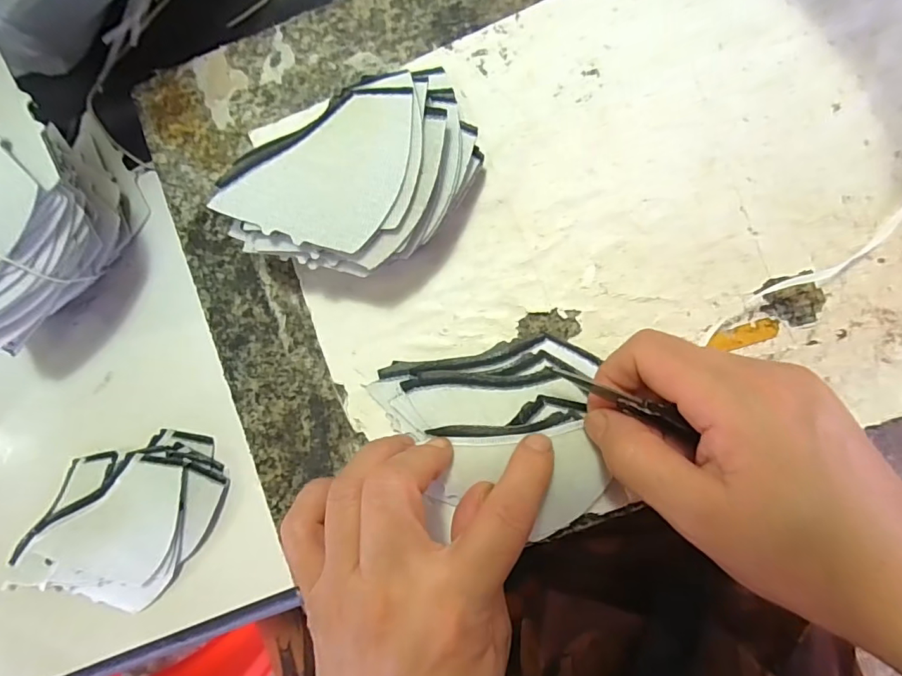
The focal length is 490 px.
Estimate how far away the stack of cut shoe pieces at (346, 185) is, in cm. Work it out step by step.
Edges: (231, 237), (452, 89)
Actual size ~ 12.4 cm
Size in the image = sqrt((452 - 231)**2 + (237 - 89)**2) = 266 px
Depth = focal length * actual size / size in the image = 490 * 12.4 / 266 = 22.8 cm
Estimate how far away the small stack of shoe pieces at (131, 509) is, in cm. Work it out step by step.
Edges: (4, 586), (212, 439)
Actual size ~ 14.6 cm
Size in the image = sqrt((212 - 4)**2 + (586 - 439)**2) = 255 px
Depth = focal length * actual size / size in the image = 490 * 14.6 / 255 = 28.1 cm
